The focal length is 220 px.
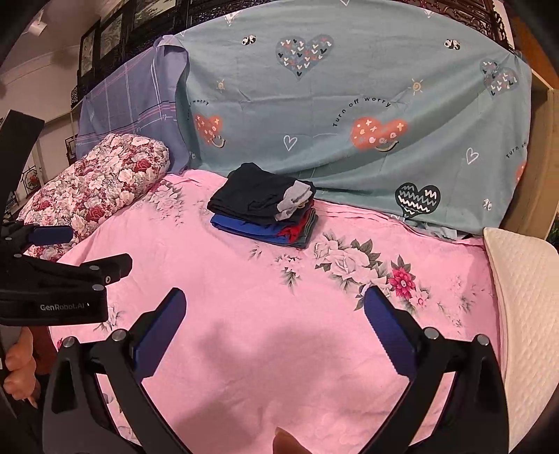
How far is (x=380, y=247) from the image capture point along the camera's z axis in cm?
48.7

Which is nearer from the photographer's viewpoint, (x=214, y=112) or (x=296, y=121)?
(x=296, y=121)

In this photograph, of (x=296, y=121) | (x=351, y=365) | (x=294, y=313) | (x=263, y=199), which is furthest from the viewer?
(x=296, y=121)

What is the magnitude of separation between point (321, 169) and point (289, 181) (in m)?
0.163

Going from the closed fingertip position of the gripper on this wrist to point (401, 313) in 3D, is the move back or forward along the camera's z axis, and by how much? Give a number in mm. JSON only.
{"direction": "back", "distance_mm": 48}

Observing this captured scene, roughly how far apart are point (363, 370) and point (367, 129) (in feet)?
1.820

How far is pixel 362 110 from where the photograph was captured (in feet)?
1.601

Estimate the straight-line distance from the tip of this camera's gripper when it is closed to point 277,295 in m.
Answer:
0.283

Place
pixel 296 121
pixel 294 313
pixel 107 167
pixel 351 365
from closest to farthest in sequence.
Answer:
pixel 351 365, pixel 294 313, pixel 296 121, pixel 107 167

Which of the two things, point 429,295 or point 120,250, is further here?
point 120,250

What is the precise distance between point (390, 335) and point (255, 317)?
313 mm

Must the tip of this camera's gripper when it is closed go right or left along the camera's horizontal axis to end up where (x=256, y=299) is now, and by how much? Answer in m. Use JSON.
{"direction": "left", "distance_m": 0.039}

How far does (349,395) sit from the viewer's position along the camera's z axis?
0.234 m

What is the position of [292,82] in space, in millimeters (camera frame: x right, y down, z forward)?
(46, -419, 519)

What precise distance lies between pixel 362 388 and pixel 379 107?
624 millimetres

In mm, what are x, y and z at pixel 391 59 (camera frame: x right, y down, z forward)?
(301, -442, 371)

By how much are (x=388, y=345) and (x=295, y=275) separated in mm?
364

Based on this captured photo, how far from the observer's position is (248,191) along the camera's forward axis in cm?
51.0

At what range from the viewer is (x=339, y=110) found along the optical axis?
51.5 centimetres

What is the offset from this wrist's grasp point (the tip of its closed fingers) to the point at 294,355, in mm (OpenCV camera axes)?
(27, 166, 167)

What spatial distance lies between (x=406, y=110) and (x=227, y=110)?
1.842 feet

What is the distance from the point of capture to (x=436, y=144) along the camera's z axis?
43.5 centimetres

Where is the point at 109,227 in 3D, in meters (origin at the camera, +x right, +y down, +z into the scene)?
(-0.570, 0.000, 0.571)

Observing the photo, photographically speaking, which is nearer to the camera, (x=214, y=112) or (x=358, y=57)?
(x=358, y=57)

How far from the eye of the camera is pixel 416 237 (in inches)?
20.17

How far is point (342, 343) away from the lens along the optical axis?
1.022 feet

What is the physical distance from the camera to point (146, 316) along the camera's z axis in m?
0.078
